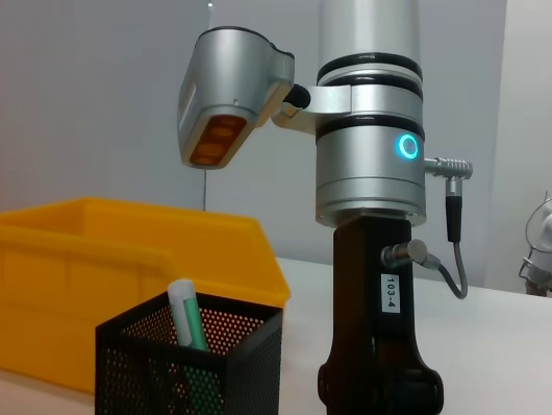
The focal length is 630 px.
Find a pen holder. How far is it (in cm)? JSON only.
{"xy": [193, 354], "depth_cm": 28.9}
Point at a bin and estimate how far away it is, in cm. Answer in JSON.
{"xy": [99, 270], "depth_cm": 44.3}
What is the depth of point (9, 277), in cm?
47.9
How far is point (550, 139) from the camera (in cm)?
246.6
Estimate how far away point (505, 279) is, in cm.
257.5
